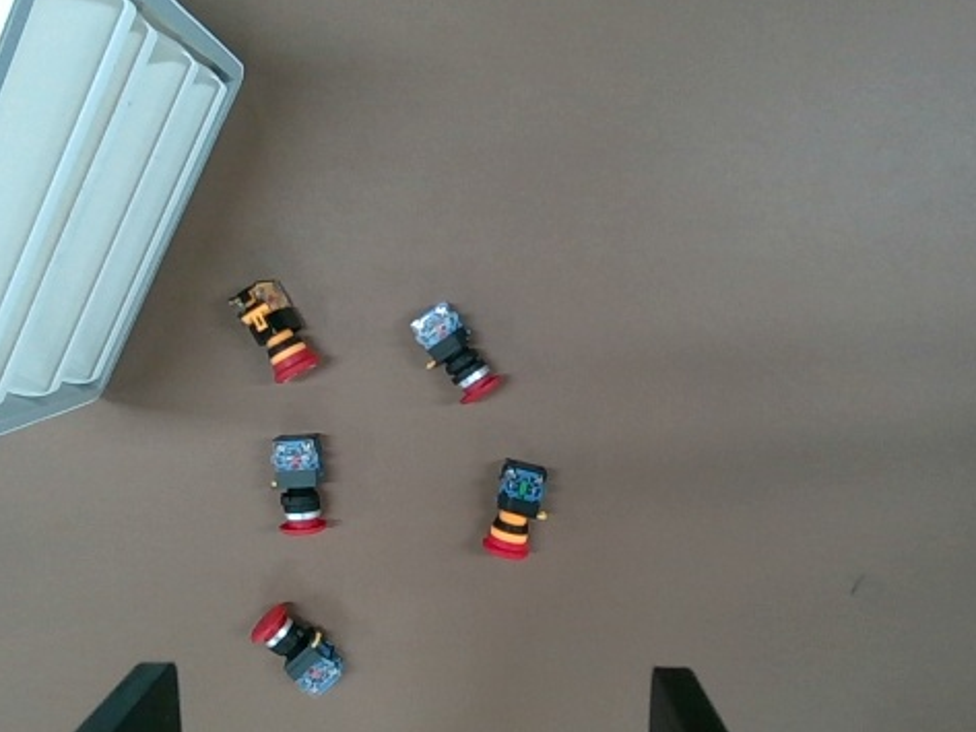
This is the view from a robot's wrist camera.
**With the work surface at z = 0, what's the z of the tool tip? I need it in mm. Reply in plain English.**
The tips are 488 millimeters up.

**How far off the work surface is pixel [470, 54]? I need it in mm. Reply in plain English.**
Its height is 0 millimeters.

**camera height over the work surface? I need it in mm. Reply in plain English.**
It's 639 millimeters up.

